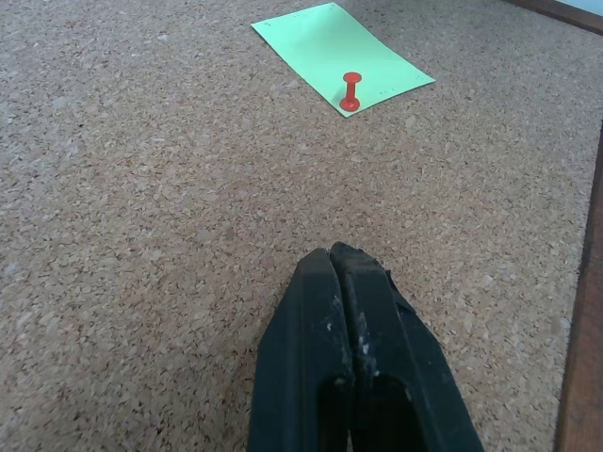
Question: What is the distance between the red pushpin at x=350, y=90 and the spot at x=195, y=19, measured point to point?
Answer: ~84 millimetres.

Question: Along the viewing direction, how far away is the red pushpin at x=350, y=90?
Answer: ~142 millimetres.

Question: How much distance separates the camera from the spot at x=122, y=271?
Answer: ~97 millimetres.

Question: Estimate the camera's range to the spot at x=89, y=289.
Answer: ~94 millimetres.

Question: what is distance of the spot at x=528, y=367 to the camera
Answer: ~95 millimetres.

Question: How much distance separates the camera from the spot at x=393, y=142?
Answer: ~137 millimetres.

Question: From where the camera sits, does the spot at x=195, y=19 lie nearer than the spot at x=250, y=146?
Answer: No.

